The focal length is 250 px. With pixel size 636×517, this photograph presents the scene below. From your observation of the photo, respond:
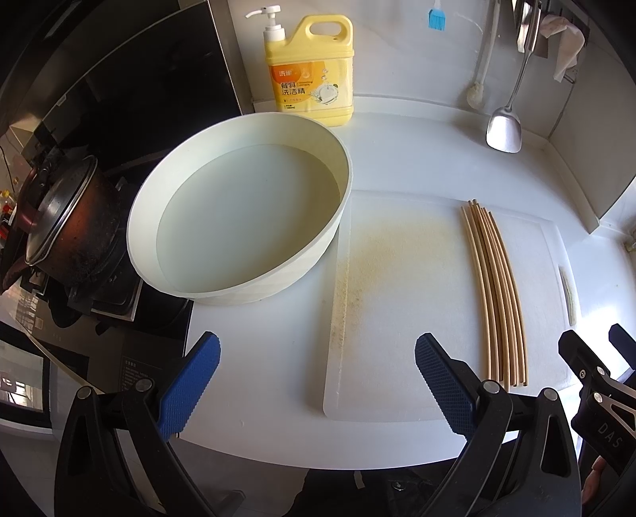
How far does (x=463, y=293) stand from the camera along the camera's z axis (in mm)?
238

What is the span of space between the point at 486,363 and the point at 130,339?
44.7 cm

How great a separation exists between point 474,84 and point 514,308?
439mm

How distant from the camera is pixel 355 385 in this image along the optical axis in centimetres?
21.0

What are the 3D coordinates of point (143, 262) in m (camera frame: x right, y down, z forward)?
(-0.203, -0.005, 0.232)

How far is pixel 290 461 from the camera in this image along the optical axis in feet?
0.615

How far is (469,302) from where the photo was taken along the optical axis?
233 mm

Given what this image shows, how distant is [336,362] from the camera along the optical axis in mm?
222

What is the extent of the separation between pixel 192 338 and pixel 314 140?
30.1 centimetres

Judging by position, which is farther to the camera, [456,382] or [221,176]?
[221,176]

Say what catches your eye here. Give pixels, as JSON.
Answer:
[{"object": "dark pot", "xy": [67, 219]}]

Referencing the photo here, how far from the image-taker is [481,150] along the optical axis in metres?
0.361

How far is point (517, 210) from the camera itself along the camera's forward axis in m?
0.293

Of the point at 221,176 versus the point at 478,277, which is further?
the point at 221,176

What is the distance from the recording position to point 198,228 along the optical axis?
0.288 meters

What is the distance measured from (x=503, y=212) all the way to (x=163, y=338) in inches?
19.90

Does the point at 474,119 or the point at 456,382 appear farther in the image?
the point at 474,119

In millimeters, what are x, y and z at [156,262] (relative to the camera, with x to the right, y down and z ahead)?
(-209, -5, 266)
